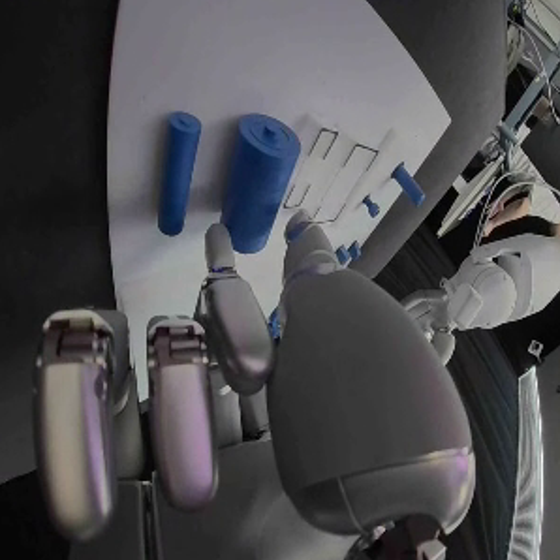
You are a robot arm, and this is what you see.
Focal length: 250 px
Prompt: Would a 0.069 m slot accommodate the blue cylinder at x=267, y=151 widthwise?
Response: Yes.

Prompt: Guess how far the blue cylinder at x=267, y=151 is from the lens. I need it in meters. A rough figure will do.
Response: ~0.11 m.

